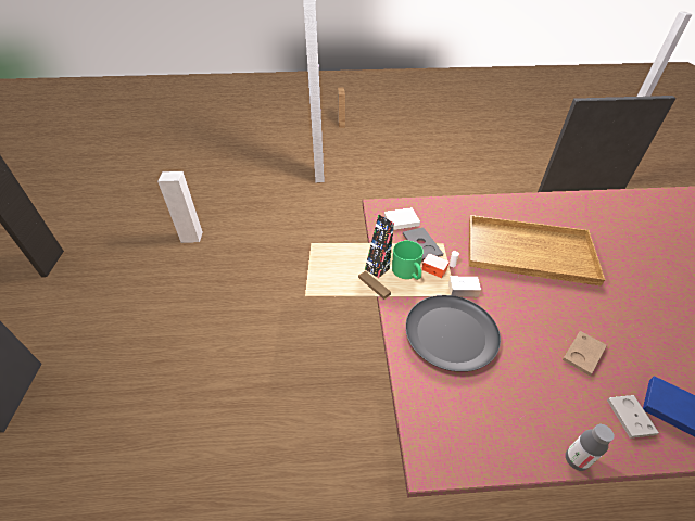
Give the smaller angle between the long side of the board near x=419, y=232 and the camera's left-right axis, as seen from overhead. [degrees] 71
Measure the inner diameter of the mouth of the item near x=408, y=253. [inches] 3.1
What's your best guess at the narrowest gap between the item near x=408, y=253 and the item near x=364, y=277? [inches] 2.4
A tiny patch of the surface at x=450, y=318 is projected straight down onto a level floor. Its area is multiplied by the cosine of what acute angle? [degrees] 0
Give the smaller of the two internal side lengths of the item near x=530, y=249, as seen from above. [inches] 8.3
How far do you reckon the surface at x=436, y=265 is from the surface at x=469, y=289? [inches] 4.5
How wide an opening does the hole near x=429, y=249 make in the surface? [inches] 1.4
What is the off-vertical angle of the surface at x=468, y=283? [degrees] 88
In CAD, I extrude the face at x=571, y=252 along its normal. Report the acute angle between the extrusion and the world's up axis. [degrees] 0
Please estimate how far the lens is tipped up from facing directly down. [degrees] 46
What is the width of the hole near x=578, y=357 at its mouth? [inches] 1.2
